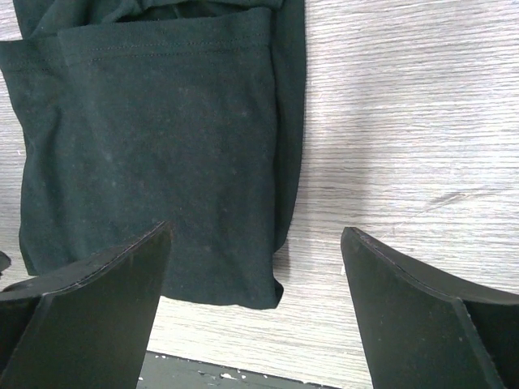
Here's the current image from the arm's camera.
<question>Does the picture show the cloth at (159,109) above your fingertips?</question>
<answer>Yes.</answer>
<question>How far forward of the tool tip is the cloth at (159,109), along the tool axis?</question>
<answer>8.8 centimetres.</answer>
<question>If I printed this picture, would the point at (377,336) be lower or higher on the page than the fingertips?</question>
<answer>Lower.</answer>
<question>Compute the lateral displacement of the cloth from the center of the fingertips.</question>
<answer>Left 6.2 centimetres.</answer>
